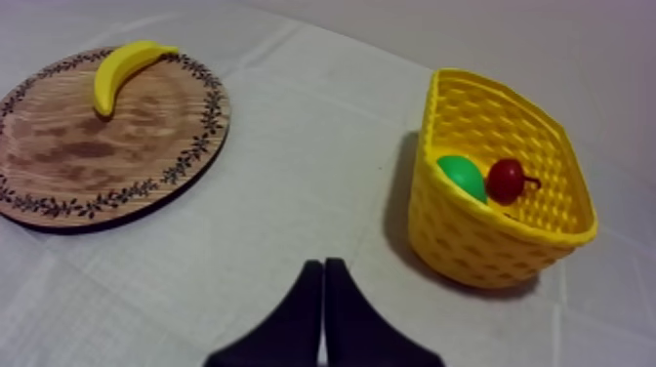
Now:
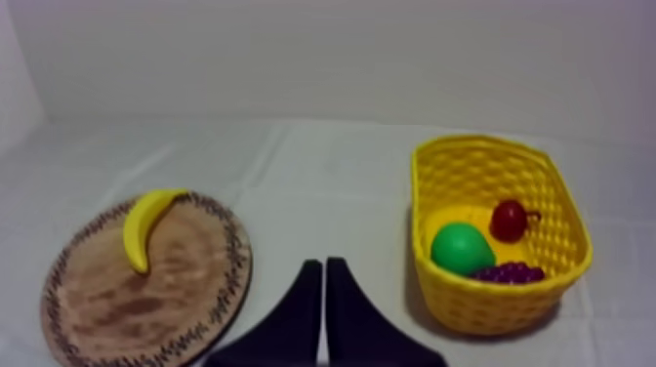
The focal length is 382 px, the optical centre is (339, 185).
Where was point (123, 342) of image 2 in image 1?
[58, 182]
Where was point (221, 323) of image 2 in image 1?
[174, 184]
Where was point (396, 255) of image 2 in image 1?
[383, 174]
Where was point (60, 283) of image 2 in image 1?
[11, 110]
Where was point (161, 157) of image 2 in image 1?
[160, 19]
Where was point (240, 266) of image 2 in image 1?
[213, 133]
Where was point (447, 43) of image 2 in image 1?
[487, 0]
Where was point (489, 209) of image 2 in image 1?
[486, 164]
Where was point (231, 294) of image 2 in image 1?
[195, 158]
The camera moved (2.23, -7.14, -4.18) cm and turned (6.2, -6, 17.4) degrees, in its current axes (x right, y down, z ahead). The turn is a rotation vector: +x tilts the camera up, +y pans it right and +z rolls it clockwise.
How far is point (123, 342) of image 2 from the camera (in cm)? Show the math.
In image 1: (58, 182)
Lens distortion: too large to triangulate
Depth by eye: about 35.0 cm
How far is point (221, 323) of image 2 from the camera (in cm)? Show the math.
In image 1: (174, 184)
Lens distortion: too large to triangulate
Depth by eye: about 36.5 cm
